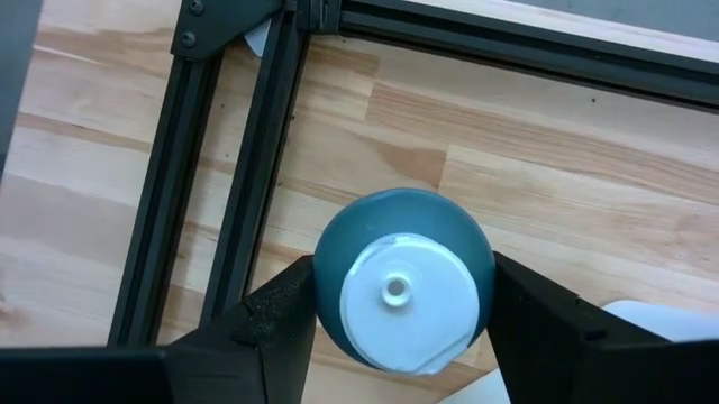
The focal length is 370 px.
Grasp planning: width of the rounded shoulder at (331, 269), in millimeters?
43 mm
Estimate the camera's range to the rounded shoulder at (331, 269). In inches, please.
3.4 in
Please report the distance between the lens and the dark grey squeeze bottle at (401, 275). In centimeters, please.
7.8 cm
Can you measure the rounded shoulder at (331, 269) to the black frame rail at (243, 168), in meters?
0.150 m
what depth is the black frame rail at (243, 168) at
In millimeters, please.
218 mm
